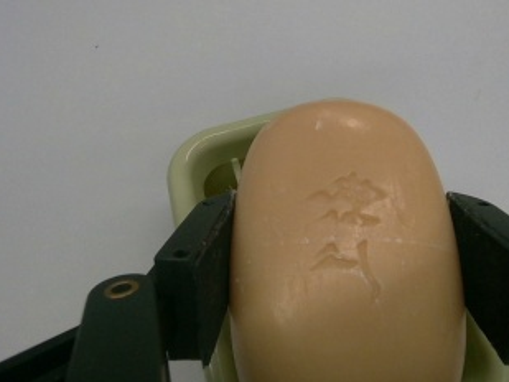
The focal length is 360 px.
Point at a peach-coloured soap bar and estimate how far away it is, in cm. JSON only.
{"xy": [348, 310], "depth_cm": 7.1}
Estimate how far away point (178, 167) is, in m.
0.128
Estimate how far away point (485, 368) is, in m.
0.098
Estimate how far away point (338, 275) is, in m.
0.073
